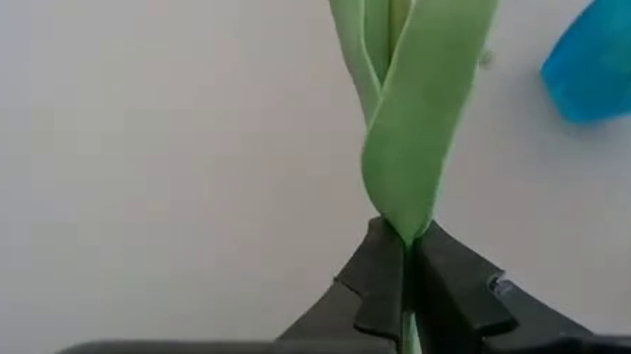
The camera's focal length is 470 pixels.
Q1. how far past the green leaf near (395, 211) is the surface at (625, 230), depth-wise
1. 28.0 centimeters 2. 18.8 centimeters
A1. 2

Q2. how far past the surface at (433, 103) is the surface at (240, 267), depth-wise
1. 25.3 centimeters 2. 14.7 centimeters 3. 74.2 centimeters 4. 43.3 centimeters
A2. 2

Q3. how far past the surface at (22, 310) is the surface at (531, 32), depth-wise
1. 8.9 centimeters 2. 4.2 centimeters 3. 6.1 centimeters 4. 12.9 centimeters
A3. 1

Q4. How far is the surface at (22, 310) located from the green leaf near (395, 211)?
1. 7.8 centimeters 2. 19.6 centimeters 3. 30.9 centimeters 4. 12.4 centimeters
A4. 2

